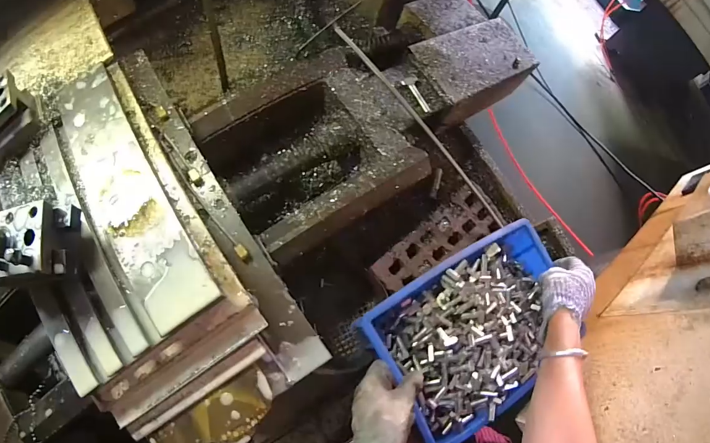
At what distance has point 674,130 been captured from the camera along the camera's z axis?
169.8 centimetres

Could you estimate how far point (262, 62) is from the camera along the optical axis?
2.401ft

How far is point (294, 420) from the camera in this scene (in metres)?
0.564

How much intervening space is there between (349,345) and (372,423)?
0.255m

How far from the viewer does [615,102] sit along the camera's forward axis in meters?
1.710

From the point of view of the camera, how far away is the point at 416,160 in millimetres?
502

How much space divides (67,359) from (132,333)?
7.7 centimetres

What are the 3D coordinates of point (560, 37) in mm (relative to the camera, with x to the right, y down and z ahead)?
(1233, -1186, 1921)

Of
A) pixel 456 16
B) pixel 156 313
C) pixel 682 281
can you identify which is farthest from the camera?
pixel 456 16

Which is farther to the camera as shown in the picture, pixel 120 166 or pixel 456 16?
pixel 456 16

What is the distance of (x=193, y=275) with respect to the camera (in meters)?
0.308

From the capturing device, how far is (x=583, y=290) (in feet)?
1.383

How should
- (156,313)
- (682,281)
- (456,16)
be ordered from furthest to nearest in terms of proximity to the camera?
(456,16) > (682,281) > (156,313)

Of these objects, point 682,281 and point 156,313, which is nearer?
point 156,313

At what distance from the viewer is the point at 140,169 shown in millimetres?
322

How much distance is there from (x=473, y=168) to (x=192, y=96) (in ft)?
1.878

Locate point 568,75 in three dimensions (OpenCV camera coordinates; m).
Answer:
(1.132, -0.836, 1.742)

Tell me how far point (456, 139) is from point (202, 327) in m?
0.585

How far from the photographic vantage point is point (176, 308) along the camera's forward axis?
0.297m

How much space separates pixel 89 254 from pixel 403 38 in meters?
0.600

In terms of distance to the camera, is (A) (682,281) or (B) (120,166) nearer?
(B) (120,166)

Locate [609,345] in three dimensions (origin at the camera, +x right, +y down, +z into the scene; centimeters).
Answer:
(38.0, 17.2, 45.7)

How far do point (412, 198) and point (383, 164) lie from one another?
0.624ft
